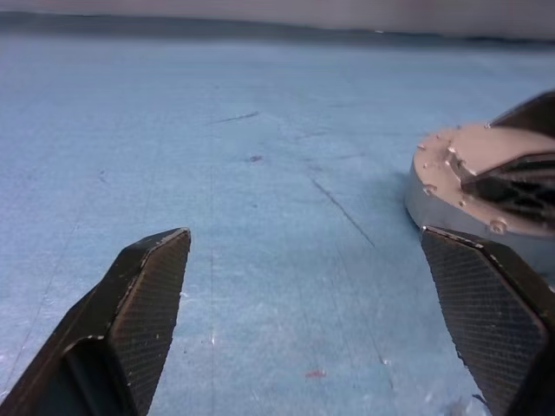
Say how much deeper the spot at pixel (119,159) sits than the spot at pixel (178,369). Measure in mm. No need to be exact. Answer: My estimate is 100 mm.
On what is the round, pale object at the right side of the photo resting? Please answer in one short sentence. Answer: The round, pale object is resting on a blue surface.
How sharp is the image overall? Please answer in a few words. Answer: Somewhat soft and slightly blurry.
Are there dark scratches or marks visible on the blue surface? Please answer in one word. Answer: Yes
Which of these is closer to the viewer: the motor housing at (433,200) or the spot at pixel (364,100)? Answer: The motor housing at (433,200), it seems.
